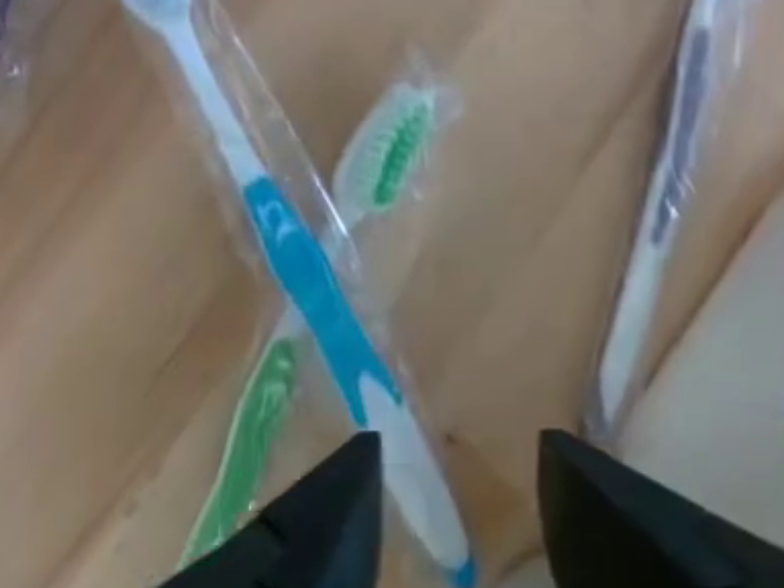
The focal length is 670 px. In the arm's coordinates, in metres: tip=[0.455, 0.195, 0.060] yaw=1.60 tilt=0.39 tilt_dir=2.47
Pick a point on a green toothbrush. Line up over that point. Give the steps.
Green toothbrush: pixel (258, 423)
Going straight down, the gripper lands at: (397, 413)
Offset right in the picture ≈ -0.033 m
Offset up in the picture ≈ -0.002 m
Picture right, in the arm's axes = (cos(yaw), sin(yaw)) = (cos(1.60), sin(1.60)) = (-0.029, 1.000)
Picture up, in the arm's axes = (-sin(yaw), cos(yaw)) = (-1.000, -0.029)
Move = offset right × picture right + offset up × picture up = -0.033 × (-0.029, 1.000) + (-0.002) × (-1.000, -0.029) = (0.003, -0.033) m
New position = tip + move = (0.455, 0.195) + (0.003, -0.033) = (0.458, 0.162) m
Distance to move = √(0.003² + (-0.033)²) = 0.033 m
Lined up before moving (within 0.02 m)? 0.033 ≥ 0.02, so no
